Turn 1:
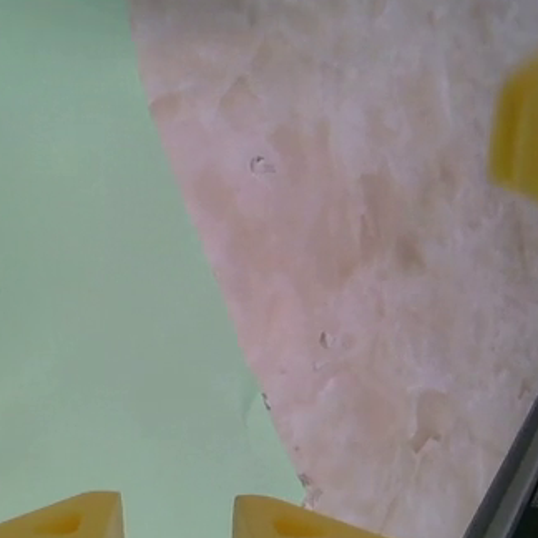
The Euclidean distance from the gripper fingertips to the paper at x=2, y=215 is 3 inches.
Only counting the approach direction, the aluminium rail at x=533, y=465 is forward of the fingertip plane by 10 inches.
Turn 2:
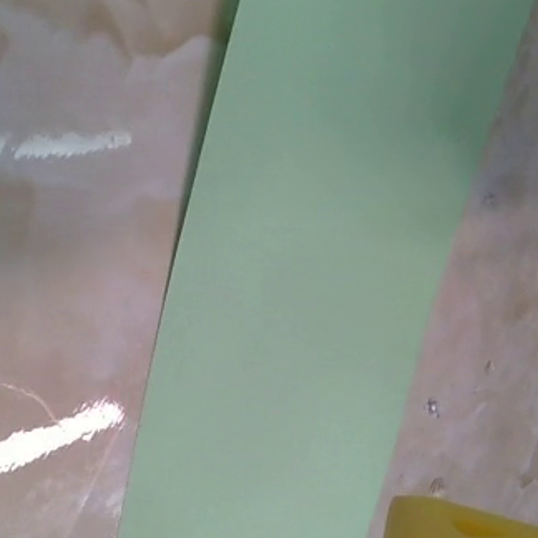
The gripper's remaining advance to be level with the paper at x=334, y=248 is 4 inches.
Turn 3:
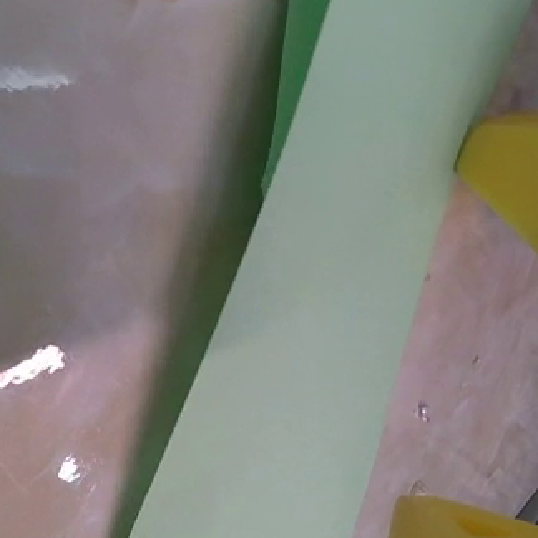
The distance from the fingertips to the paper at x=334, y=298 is 3 inches.
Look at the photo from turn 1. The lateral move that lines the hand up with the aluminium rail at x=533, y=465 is 9 inches to the right.
